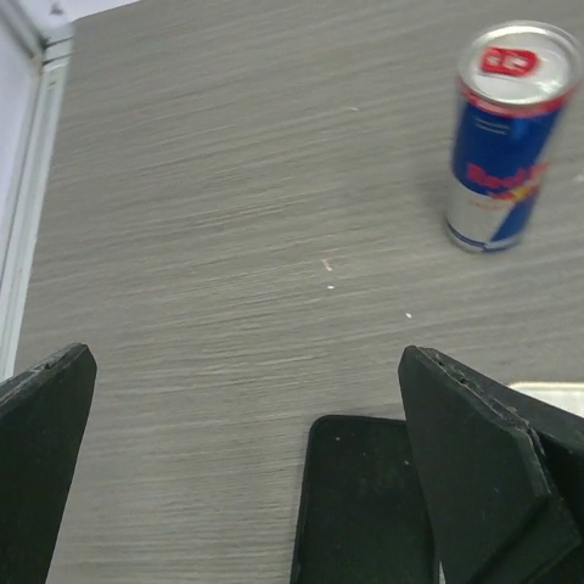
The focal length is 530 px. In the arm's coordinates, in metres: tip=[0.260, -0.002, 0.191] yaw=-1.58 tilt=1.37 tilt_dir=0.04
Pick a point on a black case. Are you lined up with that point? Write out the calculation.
Black case: pixel (365, 499)
Spot straight below the gripper: (337, 466)
Error right in the picture: about 0.014 m
Error up in the picture: about -0.018 m
Picture right, in the arm's axes = (cos(yaw), sin(yaw)) = (cos(-1.58), sin(-1.58)) = (-0.009, -1.000)
Picture up, in the arm's axes = (-sin(yaw), cos(yaw)) = (1.000, -0.009)
Move = error right * picture right + error up * picture up = 0.014 * (-0.009, -1.000) + (-0.018) * (1.000, -0.009) = (-0.018, -0.014) m
Goal = tip + move = (0.260, -0.002) + (-0.018, -0.014) = (0.242, -0.016) m
Length of the move = sqrt((-0.018)^2 + (-0.014)^2) = 0.023 m
Lined up (within 0.02 m)? 0.023 >= 0.02, so no
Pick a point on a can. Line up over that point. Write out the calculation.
Can: pixel (505, 133)
Spot straight below the gripper: (337, 466)
Error right in the picture: about 0.103 m
Error up in the picture: about 0.128 m
Picture right, in the arm's axes = (cos(yaw), sin(yaw)) = (cos(-1.58), sin(-1.58)) = (-0.009, -1.000)
Picture up, in the arm's axes = (-sin(yaw), cos(yaw)) = (1.000, -0.009)
Move = error right * picture right + error up * picture up = 0.103 * (-0.009, -1.000) + 0.128 * (1.000, -0.009) = (0.127, -0.104) m
Goal = tip + move = (0.260, -0.002) + (0.127, -0.104) = (0.387, -0.106) m
Length of the move = sqrt(0.127^2 + (-0.104)^2) = 0.164 m
Already lined up (within 0.02 m)? 0.164 >= 0.02, so no
